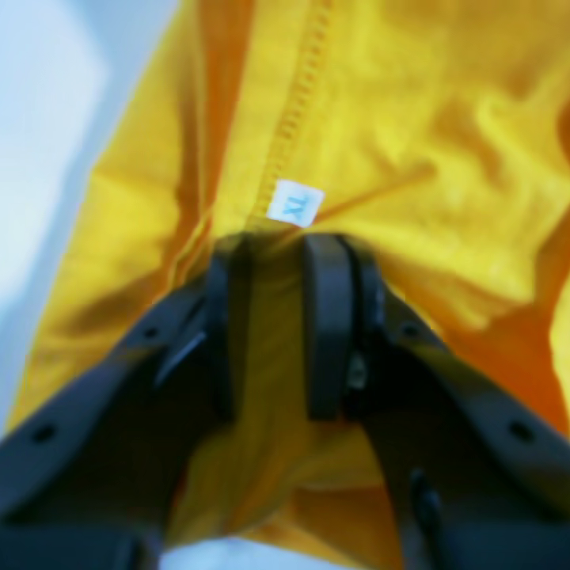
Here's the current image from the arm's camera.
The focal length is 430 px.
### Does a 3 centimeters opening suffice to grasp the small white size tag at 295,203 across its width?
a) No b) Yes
b)

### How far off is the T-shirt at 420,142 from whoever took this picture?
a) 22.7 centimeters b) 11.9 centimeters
b)

